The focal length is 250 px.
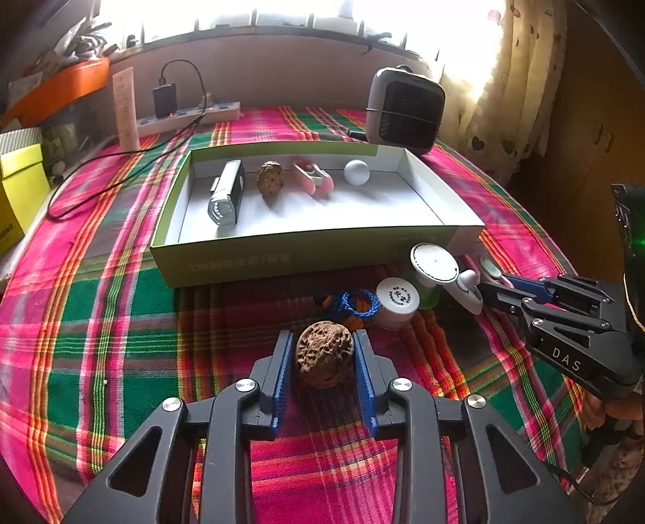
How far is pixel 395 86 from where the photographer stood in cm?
26.4

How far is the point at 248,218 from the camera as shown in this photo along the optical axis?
190 millimetres

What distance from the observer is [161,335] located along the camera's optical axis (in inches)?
4.72

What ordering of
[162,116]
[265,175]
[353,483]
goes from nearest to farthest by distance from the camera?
[353,483]
[265,175]
[162,116]

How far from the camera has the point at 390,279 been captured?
14.5 cm

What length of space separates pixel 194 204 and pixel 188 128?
0.916 ft

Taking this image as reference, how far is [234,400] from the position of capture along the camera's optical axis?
0.221 ft

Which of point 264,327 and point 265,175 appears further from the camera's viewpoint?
point 265,175

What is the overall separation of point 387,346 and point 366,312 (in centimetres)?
3.0

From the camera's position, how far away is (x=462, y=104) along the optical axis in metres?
0.563

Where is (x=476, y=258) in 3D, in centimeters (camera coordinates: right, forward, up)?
(14.6, 20.3, 1.5)

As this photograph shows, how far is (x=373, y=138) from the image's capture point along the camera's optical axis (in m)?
0.328

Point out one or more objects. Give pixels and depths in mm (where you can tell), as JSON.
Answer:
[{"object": "white ball", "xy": [357, 172], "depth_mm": 232}, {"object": "blue cord ring", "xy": [359, 302]}, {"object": "open green-and-white box", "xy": [306, 250], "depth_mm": 144}, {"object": "small white jar", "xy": [397, 302], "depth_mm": 134}, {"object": "brown walnut", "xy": [325, 359], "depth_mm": 99}]

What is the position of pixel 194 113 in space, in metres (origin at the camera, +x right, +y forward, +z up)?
(-0.238, 0.347, 0.299)

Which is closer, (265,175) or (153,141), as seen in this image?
(265,175)

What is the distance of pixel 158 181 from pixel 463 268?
1.054ft

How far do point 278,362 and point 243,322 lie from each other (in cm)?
5.3

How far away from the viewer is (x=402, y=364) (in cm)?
12.9
